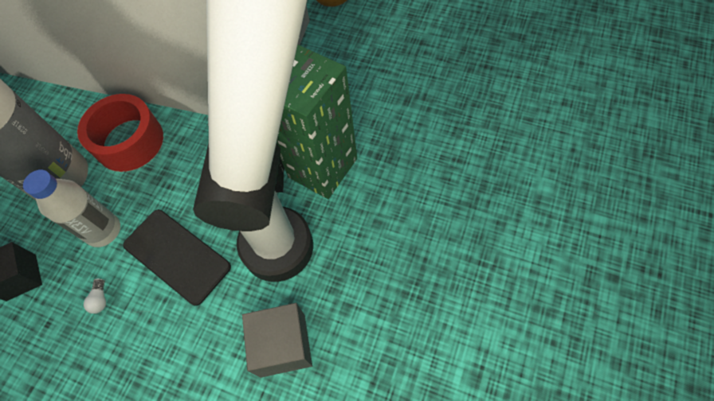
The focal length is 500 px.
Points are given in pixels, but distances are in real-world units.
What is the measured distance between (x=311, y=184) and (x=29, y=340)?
1.298ft

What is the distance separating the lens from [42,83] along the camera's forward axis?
2.619 ft

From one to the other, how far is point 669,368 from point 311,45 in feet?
2.132

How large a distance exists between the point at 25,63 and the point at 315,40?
1.451 feet

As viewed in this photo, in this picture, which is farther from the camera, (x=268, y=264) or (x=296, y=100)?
(x=268, y=264)

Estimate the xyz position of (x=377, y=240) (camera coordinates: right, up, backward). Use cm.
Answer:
(2.6, -5.2, -64.5)

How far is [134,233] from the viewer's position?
2.174 ft

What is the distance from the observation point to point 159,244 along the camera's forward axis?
65.3 cm

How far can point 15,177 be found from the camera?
2.070 feet

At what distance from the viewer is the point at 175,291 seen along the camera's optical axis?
0.625m

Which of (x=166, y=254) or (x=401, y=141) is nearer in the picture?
(x=166, y=254)

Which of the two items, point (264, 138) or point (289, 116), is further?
point (289, 116)

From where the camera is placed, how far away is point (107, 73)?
0.722 meters

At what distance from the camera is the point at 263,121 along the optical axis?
347mm

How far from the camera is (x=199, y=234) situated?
66.5cm

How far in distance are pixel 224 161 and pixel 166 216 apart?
31.3 cm

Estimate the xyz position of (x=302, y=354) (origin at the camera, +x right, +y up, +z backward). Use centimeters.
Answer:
(-5.8, -16.3, -52.9)

